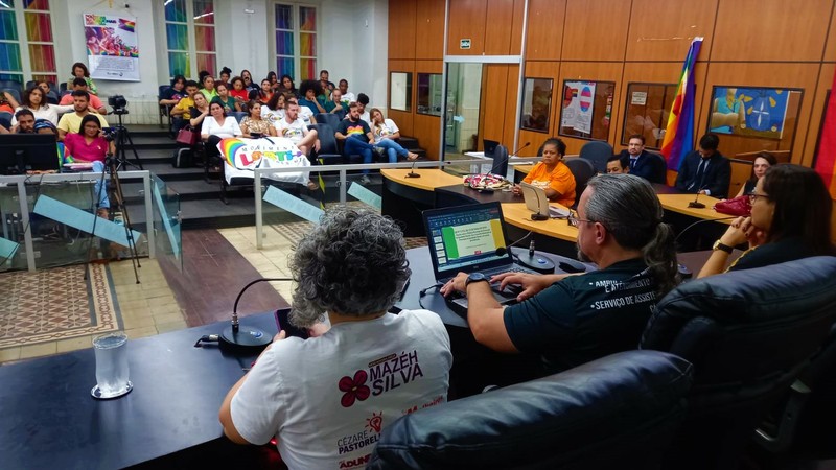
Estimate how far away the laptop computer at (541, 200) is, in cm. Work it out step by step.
Opposite edges: (519, 184), (565, 217)
Actual span parallel to the image plane ~ 37.5 cm
Apparent span = sqrt((565 - 519)**2 + (217 - 184)**2) = 57 px
Focal length ~ 560 px
Distance from the camera = focal length * actual span / apparent span = 560 * 37.5 / 57 = 368.4 cm
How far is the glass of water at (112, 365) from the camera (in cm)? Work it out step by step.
Opposite edges: (106, 334), (112, 398)
Actual span parallel to the image plane ~ 16.5 cm
Apparent span = sqrt((112 - 106)**2 + (398 - 334)**2) = 64 px
Distance from the camera = focal length * actual span / apparent span = 560 * 16.5 / 64 = 144.4 cm
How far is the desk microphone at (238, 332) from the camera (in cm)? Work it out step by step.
Opposite edges: (291, 278), (226, 353)
Actual span parallel to the image plane ~ 30.3 cm
Apparent span = sqrt((291 - 226)**2 + (353 - 278)**2) = 99 px
Distance from the camera = focal length * actual span / apparent span = 560 * 30.3 / 99 = 171.4 cm
